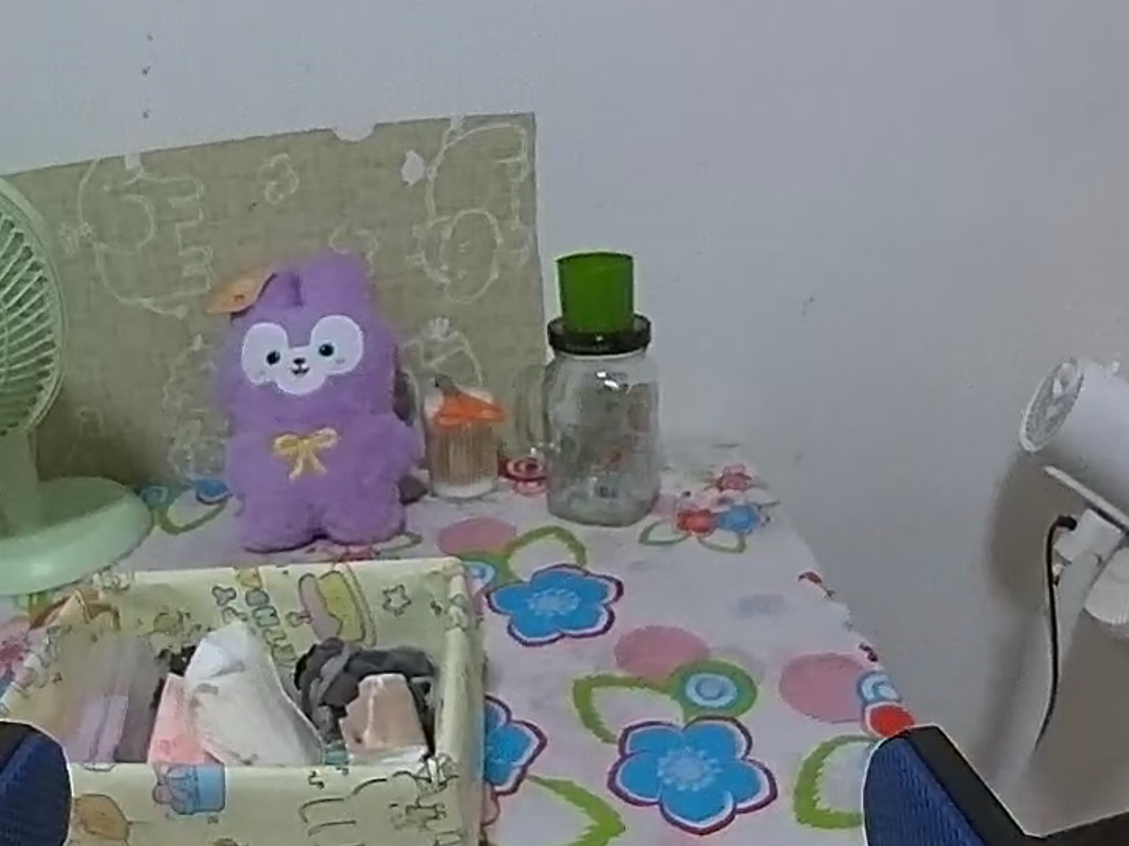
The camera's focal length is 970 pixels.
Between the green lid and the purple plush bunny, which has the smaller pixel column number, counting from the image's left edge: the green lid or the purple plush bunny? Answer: the purple plush bunny
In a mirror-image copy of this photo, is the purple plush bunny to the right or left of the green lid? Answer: right
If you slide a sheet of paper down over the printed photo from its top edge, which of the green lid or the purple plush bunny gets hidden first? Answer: the green lid
